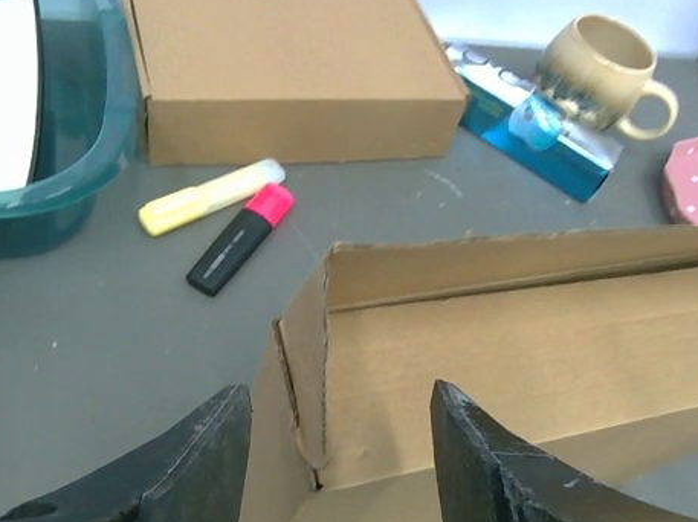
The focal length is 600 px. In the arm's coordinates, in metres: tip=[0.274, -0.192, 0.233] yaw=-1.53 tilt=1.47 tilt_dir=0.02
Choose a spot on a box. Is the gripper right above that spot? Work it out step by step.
Box: pixel (287, 61)
Where the gripper would land: (304, 462)
Gap right in the image ≈ -0.009 m
Gap up in the image ≈ 0.358 m
Image right, in the arm's axes = (cos(yaw), sin(yaw)) = (cos(-1.53), sin(-1.53)) = (0.041, -0.999)
Image up, in the arm's axes = (-sin(yaw), cos(yaw)) = (0.999, 0.041)
Move = gap right * image right + gap up * image up = -0.009 * (0.041, -0.999) + 0.358 * (0.999, 0.041) = (0.357, 0.024) m
Goal = tip + move = (0.274, -0.192) + (0.357, 0.024) = (0.631, -0.168) m
Length of the move = sqrt(0.357^2 + 0.024^2) = 0.358 m
Lined up (within 0.02 m)? 0.358 >= 0.02, so no
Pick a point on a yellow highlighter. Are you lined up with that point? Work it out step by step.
Yellow highlighter: pixel (182, 206)
Where the gripper would land: (304, 462)
Gap right in the image ≈ -0.069 m
Gap up in the image ≈ 0.236 m
Image right, in the arm's axes = (cos(yaw), sin(yaw)) = (cos(-1.53), sin(-1.53)) = (0.041, -0.999)
Image up, in the arm's axes = (-sin(yaw), cos(yaw)) = (0.999, 0.041)
Move = gap right * image right + gap up * image up = -0.069 * (0.041, -0.999) + 0.236 * (0.999, 0.041) = (0.233, 0.079) m
Goal = tip + move = (0.274, -0.192) + (0.233, 0.079) = (0.507, -0.113) m
Length of the move = sqrt(0.233^2 + 0.079^2) = 0.246 m
Lined up (within 0.02 m)? 0.246 >= 0.02, so no
